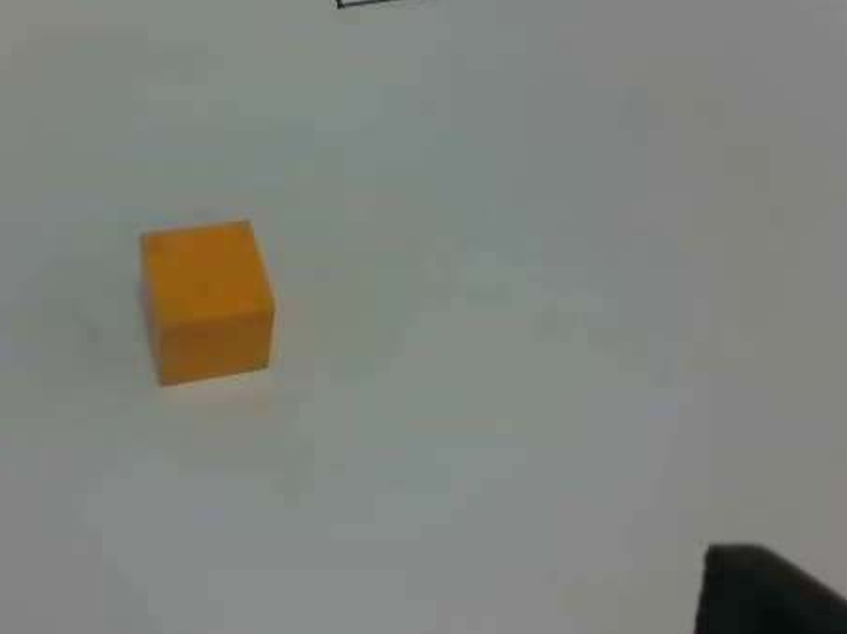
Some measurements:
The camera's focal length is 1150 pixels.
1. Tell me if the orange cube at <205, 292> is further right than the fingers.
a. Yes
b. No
b
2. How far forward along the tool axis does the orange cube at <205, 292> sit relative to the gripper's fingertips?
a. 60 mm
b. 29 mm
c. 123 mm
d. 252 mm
d
